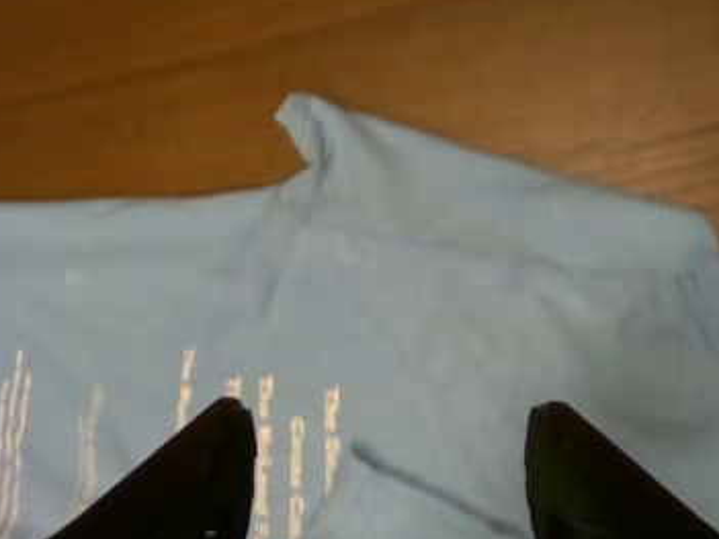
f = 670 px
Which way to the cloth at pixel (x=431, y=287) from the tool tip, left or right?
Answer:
Right.
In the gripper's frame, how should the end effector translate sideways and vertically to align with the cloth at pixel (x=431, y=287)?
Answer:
2 cm right, 12 cm down.
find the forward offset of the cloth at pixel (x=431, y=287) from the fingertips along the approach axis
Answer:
23 cm.
